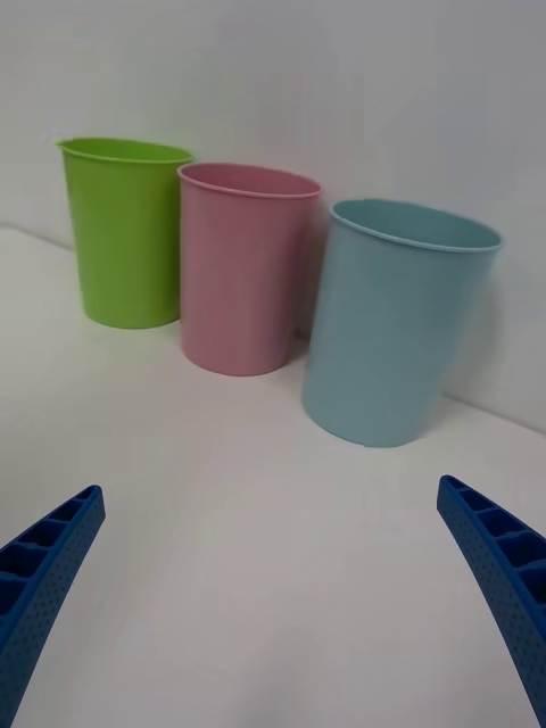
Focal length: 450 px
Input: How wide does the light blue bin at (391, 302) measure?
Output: The light blue bin at (391, 302): about 14.0cm.
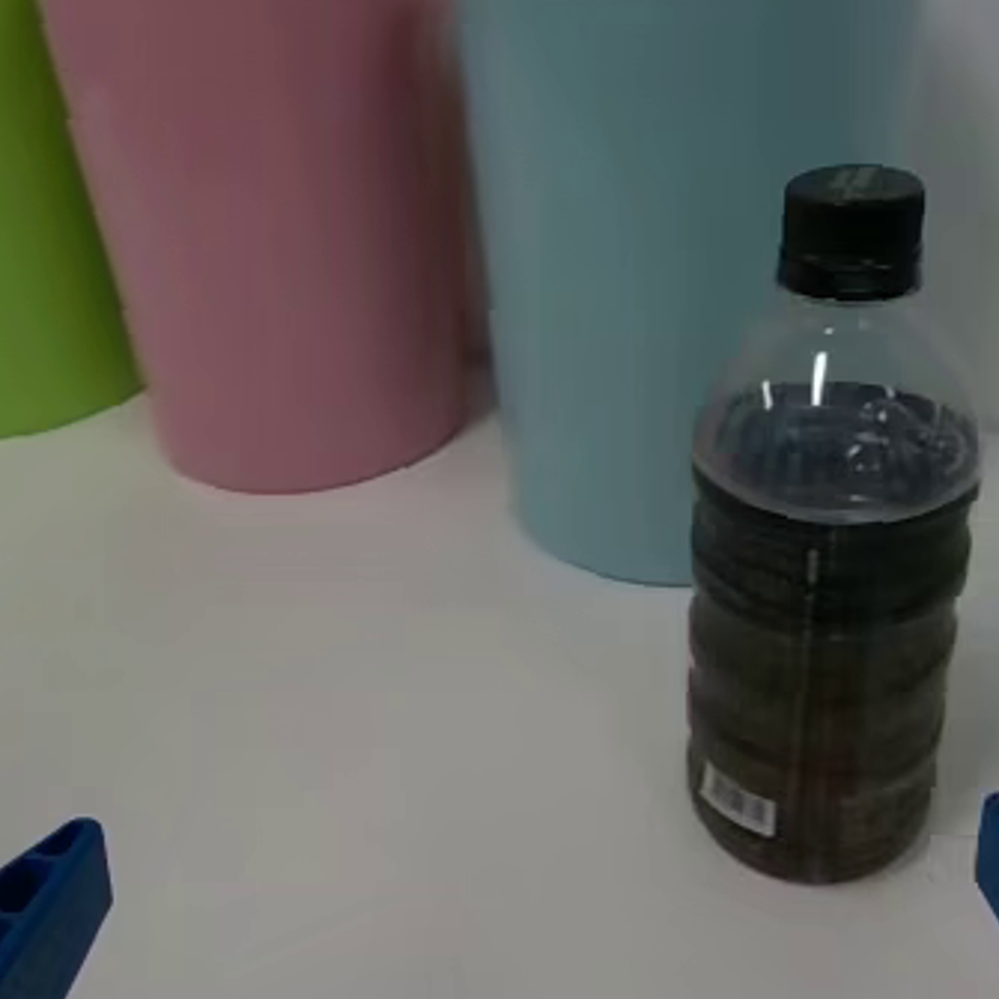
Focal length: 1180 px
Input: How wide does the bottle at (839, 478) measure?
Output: The bottle at (839, 478): about 6.2cm.
